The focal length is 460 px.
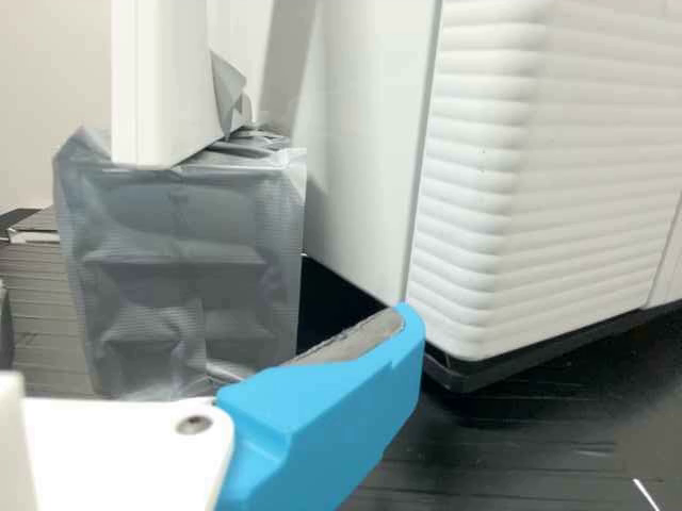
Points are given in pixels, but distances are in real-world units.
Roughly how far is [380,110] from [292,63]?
8.4 cm

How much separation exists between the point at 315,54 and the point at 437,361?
0.161 meters

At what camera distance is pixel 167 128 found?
159 mm

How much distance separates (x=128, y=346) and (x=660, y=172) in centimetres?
23.8

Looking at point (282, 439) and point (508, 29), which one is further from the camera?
point (508, 29)

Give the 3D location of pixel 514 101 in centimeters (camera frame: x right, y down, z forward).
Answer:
(5.4, -5.0, 15.1)

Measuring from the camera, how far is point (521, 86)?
149mm

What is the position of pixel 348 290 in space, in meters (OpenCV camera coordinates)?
(0.003, 0.025, 0.330)

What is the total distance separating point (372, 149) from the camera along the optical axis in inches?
8.18

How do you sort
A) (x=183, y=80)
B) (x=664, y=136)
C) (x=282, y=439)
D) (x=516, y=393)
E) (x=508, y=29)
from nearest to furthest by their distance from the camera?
(x=282, y=439) < (x=508, y=29) < (x=183, y=80) < (x=664, y=136) < (x=516, y=393)

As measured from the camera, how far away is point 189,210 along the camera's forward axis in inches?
7.14

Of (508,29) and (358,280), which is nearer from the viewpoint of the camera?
(508,29)

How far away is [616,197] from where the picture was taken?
18.9 cm

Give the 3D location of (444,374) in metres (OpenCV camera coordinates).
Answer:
(0.042, 0.050, 0.196)

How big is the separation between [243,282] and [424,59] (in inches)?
4.45

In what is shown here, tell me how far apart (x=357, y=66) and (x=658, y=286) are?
182 mm

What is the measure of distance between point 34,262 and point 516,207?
1.251ft

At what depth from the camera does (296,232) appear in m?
0.186

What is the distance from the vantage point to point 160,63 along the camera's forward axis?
0.154m

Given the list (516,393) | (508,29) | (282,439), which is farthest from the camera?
(516,393)

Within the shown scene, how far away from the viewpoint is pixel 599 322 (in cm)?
23.2

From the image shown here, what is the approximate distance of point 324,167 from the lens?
244mm

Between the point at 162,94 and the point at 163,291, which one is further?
the point at 163,291
